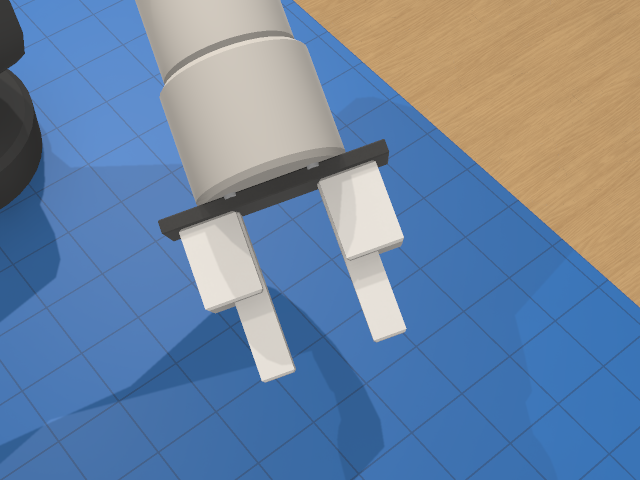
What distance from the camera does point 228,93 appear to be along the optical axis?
386mm

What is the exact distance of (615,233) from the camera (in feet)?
5.293

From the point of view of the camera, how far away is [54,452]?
1.643ft

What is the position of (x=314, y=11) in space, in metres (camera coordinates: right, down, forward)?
(-0.010, -0.411, 1.870)

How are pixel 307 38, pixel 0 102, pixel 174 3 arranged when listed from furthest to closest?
pixel 307 38
pixel 0 102
pixel 174 3

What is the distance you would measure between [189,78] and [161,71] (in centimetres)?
2.5

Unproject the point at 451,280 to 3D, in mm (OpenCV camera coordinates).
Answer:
(72, 22, 566)

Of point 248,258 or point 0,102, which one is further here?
point 0,102

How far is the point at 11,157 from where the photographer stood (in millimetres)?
562

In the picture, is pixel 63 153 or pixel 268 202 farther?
pixel 63 153

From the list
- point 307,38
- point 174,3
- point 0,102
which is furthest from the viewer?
point 307,38

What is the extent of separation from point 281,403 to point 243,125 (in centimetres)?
18.5

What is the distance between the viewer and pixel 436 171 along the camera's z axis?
60.9 cm

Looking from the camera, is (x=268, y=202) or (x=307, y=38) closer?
(x=268, y=202)

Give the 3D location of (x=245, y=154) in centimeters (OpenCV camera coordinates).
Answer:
(-2.7, -3.1, 38.3)

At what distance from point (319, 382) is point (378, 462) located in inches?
2.02

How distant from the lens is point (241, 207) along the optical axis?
1.322 ft

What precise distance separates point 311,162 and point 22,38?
0.213 m

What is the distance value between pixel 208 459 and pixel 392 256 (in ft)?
0.501

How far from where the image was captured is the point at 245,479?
1.630 ft

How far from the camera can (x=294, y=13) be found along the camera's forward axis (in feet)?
2.230

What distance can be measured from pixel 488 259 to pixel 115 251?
20.5cm

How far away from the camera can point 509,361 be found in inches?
21.21
